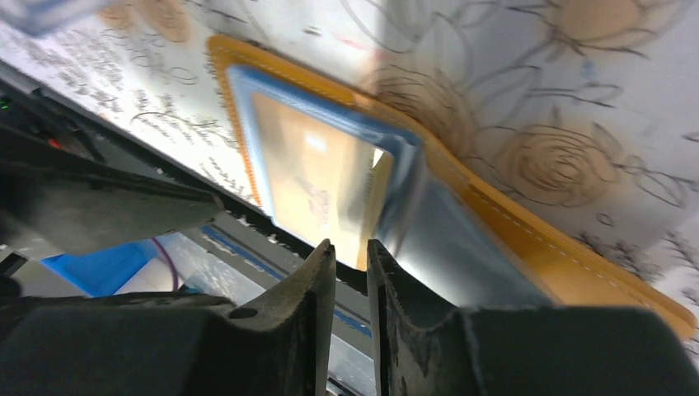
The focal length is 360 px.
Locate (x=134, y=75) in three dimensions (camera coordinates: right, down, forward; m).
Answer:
(-0.114, -0.066, 0.185)

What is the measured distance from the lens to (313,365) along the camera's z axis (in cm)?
8.5

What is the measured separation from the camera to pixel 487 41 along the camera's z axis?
7.8 centimetres

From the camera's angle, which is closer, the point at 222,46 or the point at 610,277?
the point at 610,277

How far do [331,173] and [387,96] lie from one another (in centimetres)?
3.7

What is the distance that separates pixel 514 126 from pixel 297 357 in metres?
0.073

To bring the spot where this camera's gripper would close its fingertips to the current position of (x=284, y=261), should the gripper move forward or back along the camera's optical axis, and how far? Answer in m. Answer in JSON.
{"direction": "forward", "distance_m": 0.114}

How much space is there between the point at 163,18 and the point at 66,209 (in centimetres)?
7.9

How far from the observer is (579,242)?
0.103 metres

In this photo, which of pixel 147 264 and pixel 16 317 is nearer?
pixel 16 317

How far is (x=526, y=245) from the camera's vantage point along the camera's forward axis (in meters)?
0.098

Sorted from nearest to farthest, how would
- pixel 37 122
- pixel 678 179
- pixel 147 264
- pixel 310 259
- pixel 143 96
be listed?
pixel 678 179, pixel 310 259, pixel 143 96, pixel 37 122, pixel 147 264

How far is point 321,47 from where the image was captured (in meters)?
0.105

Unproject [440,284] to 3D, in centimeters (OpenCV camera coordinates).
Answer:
(3.1, 2.9, 12.7)

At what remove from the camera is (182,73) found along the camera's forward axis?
0.157m

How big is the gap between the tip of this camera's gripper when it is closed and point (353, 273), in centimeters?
7.4

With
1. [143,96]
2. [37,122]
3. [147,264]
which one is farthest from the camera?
[147,264]

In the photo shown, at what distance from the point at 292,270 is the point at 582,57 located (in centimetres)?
23.1

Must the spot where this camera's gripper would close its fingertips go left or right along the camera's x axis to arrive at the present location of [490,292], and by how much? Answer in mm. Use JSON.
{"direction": "right", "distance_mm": 44}

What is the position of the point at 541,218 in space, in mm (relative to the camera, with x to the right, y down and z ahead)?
(56, 5, 104)

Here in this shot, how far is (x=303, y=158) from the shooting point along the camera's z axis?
0.133 metres

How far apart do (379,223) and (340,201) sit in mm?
17

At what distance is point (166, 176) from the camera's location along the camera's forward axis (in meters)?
0.275

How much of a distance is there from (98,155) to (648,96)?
1.323 feet

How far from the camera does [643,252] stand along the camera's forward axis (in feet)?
0.308

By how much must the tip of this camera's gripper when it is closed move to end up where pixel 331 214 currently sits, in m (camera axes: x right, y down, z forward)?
(-0.008, -0.013, 0.001)
